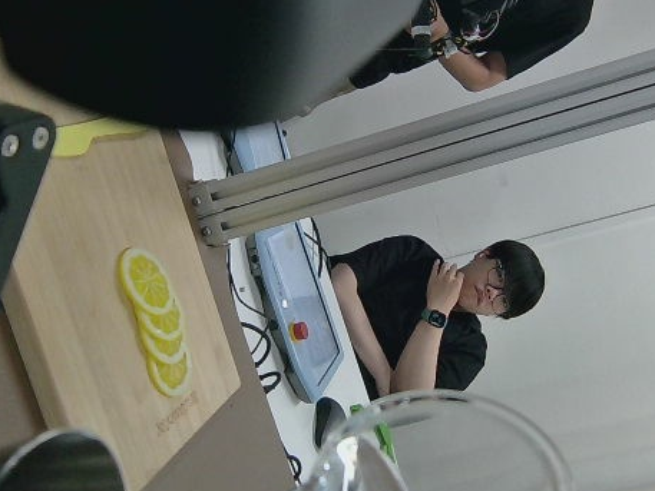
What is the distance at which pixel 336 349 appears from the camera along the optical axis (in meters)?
1.25

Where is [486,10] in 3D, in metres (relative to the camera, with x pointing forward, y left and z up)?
(1.190, -0.292, 0.433)

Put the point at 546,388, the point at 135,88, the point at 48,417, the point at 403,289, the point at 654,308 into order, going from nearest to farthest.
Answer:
the point at 135,88 → the point at 48,417 → the point at 403,289 → the point at 654,308 → the point at 546,388

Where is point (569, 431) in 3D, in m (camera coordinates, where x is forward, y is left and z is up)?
(2.624, -0.973, -0.750)

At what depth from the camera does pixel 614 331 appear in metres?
2.51

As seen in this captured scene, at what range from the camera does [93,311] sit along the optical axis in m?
0.48

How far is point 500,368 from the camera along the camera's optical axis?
2.65m

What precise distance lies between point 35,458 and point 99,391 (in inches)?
14.05

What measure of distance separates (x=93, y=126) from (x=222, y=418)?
29.8 centimetres

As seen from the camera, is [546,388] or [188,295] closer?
[188,295]

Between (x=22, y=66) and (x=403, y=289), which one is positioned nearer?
(x=22, y=66)

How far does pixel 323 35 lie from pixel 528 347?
2.69m

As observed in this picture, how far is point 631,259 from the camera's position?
95.93 inches

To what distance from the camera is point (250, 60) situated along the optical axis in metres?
0.07

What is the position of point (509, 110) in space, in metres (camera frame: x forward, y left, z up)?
(0.602, -0.169, 0.125)

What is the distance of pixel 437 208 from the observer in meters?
2.57

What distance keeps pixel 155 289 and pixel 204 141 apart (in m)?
0.51

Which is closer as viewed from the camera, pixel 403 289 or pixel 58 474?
pixel 58 474

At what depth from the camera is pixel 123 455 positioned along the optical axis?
47.6 cm

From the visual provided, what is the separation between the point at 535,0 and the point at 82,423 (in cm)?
145.8

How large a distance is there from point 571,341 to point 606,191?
0.61m

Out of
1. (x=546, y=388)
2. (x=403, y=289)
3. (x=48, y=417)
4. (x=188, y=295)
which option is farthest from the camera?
(x=546, y=388)

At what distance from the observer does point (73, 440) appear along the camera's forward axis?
0.14m
